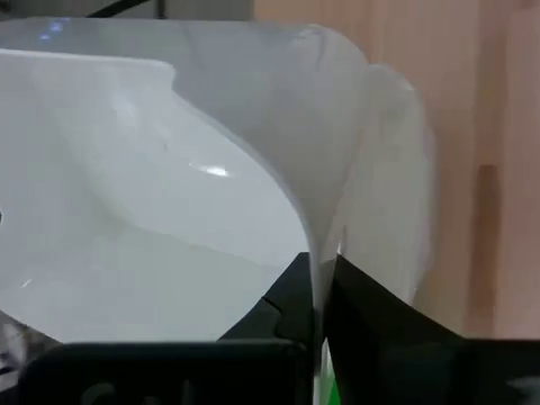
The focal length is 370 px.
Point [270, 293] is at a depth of 8 centimeters.
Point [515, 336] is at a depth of 35 centimeters.
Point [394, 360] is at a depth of 5 centimeters.
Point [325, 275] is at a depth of 9 centimeters.
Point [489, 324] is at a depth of 37 centimeters.
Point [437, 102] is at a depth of 39 centimeters.
